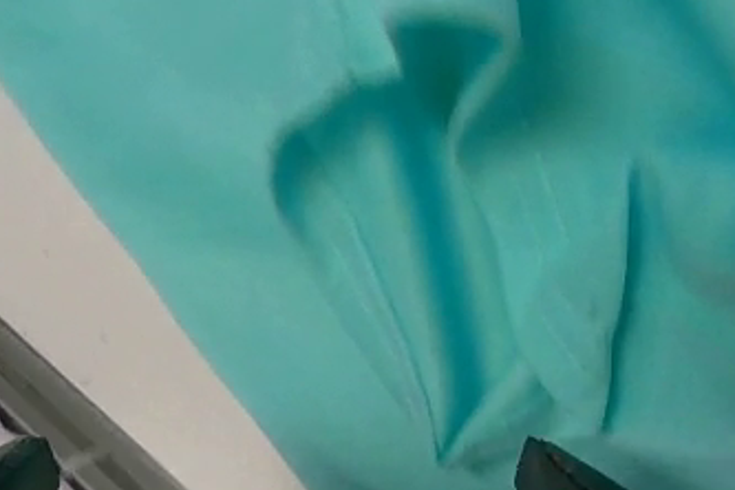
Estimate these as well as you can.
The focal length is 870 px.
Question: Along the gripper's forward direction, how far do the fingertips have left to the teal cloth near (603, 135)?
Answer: 6.1 cm

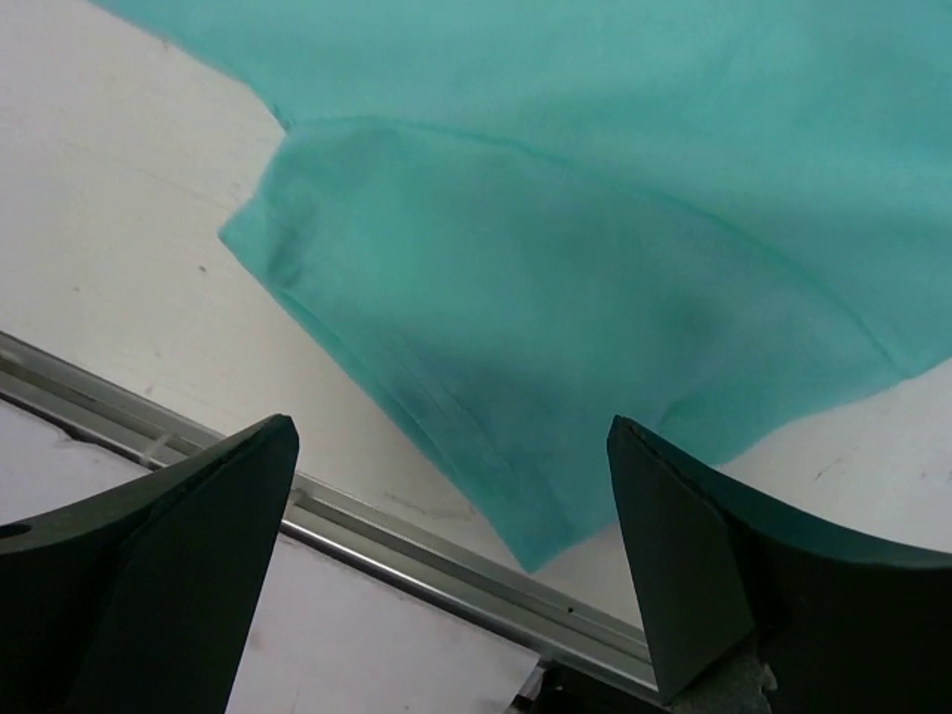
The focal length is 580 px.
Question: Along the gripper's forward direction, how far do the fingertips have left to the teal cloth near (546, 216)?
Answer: 5.6 cm

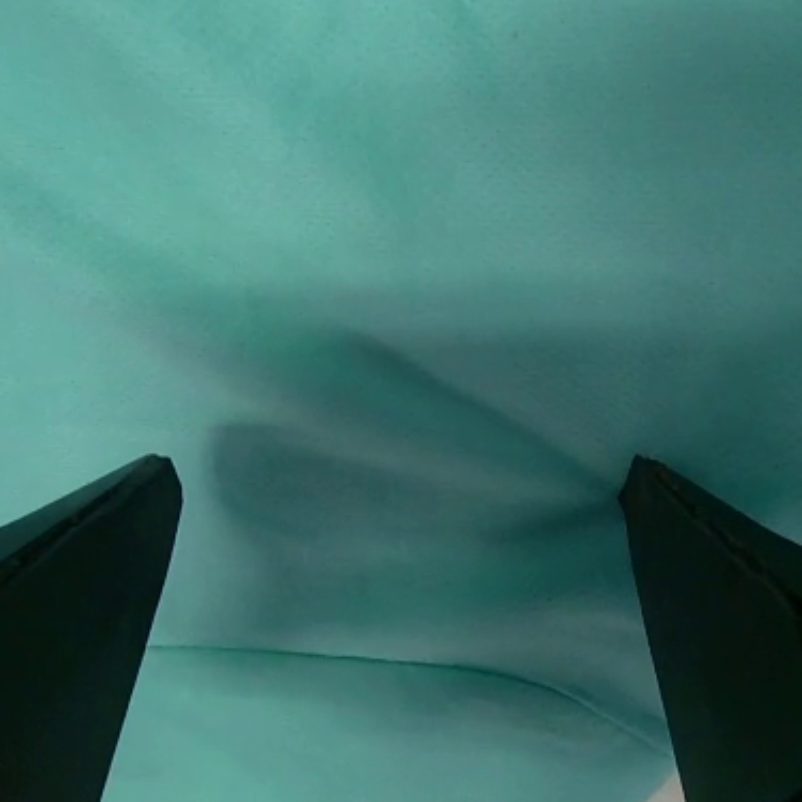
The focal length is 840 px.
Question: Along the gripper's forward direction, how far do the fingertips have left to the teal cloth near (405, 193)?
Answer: 2.8 cm

